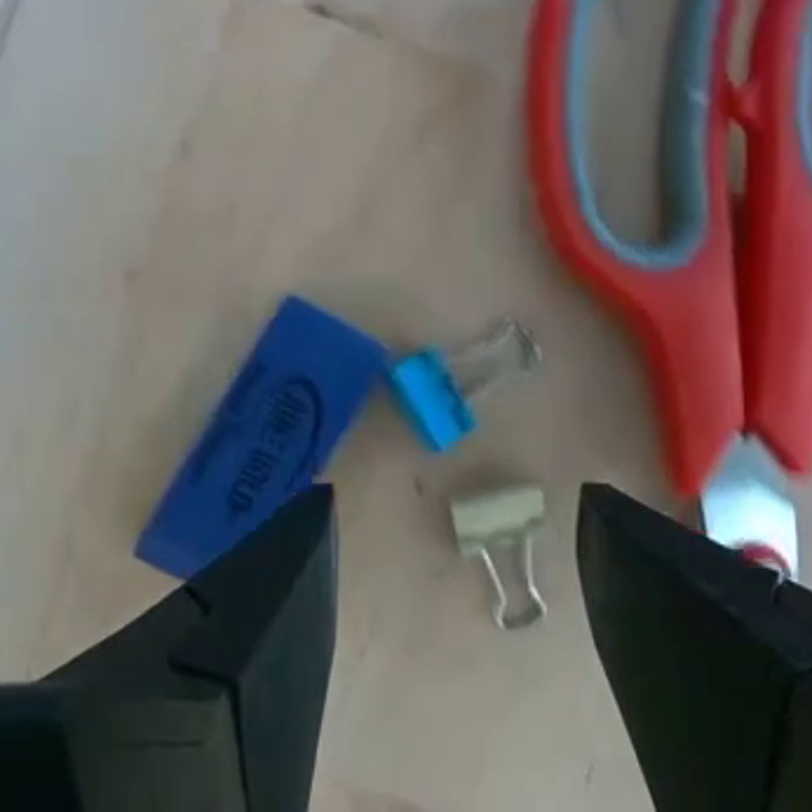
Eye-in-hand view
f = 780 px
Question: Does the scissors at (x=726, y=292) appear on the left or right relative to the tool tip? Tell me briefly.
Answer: That's right.

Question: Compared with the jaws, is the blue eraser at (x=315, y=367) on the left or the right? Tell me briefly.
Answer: That's left.

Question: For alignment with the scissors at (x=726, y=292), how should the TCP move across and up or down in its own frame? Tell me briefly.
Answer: You'd move 39 millimeters right and 28 millimeters up.

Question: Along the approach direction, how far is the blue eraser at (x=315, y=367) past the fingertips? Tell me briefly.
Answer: Roughly 16 millimeters.

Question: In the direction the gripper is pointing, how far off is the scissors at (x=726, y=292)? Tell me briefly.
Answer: 20 millimeters forward.

